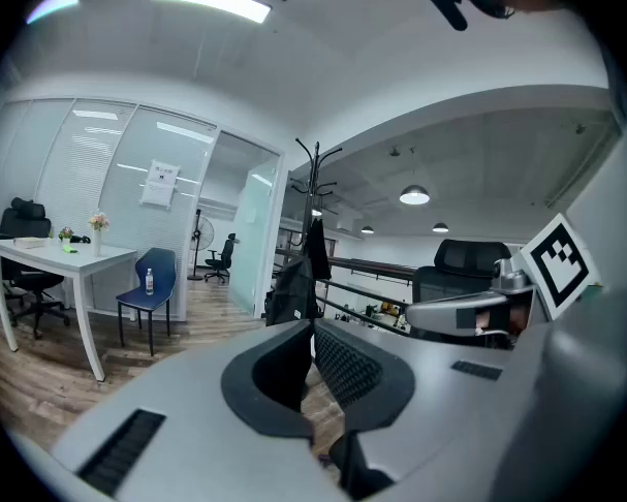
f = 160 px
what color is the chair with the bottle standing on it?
Dark blue
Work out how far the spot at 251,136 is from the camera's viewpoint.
~1.65 m
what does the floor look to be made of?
Wood or wood-look planks
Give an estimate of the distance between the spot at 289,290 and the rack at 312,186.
~0.62 m
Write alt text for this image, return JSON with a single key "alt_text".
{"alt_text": "Fisheye view past a gripper into an office with a white table, chairs, a coat rack and glass partitions"}
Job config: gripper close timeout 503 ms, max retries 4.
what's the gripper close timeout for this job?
The gripper close timeout is 503 ms.
